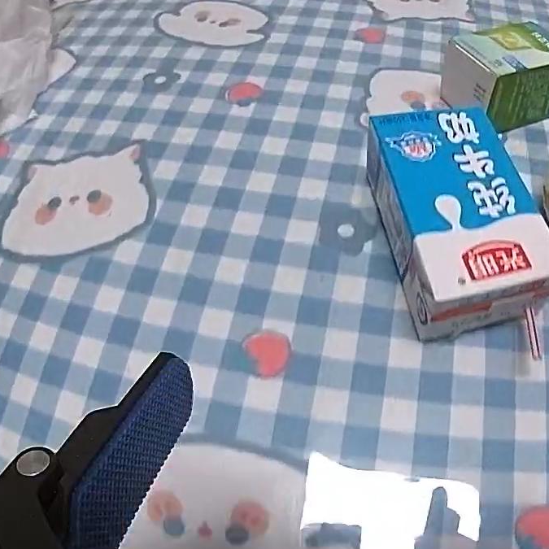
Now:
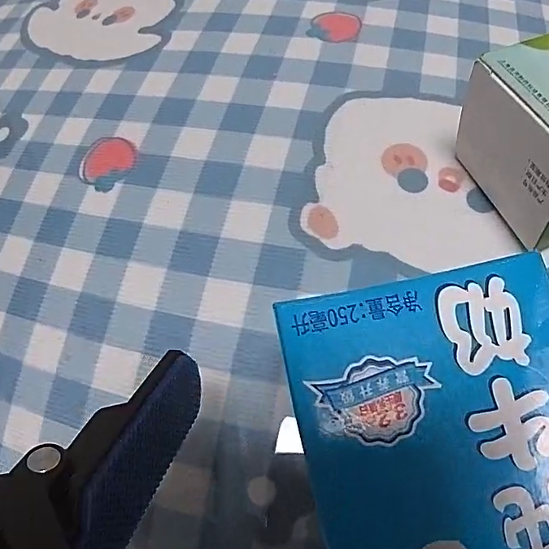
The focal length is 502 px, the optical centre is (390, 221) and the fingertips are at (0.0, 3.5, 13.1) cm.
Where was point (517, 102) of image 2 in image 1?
[466, 55]
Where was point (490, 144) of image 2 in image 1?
[456, 82]
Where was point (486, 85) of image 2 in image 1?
[453, 52]
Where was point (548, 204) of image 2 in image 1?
[485, 101]
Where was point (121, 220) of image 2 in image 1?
[257, 119]
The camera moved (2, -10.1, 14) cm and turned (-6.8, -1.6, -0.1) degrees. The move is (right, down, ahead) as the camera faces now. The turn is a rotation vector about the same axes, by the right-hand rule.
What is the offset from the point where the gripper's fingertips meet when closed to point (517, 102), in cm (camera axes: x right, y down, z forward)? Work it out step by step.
Match in image 1: (466, 55)
Lens distortion: too large to triangulate
Estimated depth ≈ 13.6 cm
Right of the camera ≈ 3.6 cm
Down from the camera ≈ -3.4 cm
Offset = (right, down, depth) - fingertips = (3.6, -3.4, 13.6) - (0.0, 3.5, 13.1) = (3.6, -6.9, 0.5) cm
Would the fingertips close on that exact spot? no
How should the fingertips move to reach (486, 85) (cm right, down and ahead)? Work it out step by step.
Match in image 1: (453, 52)
Lens distortion: too large to triangulate
Estimated depth ≈ 14.5 cm
Right of the camera ≈ 2.9 cm
Down from the camera ≈ -4.1 cm
Offset = (right, down, depth) - fingertips = (2.9, -4.1, 14.5) - (0.0, 3.5, 13.1) = (2.9, -7.6, 1.4) cm
Would the fingertips close on that exact spot? no
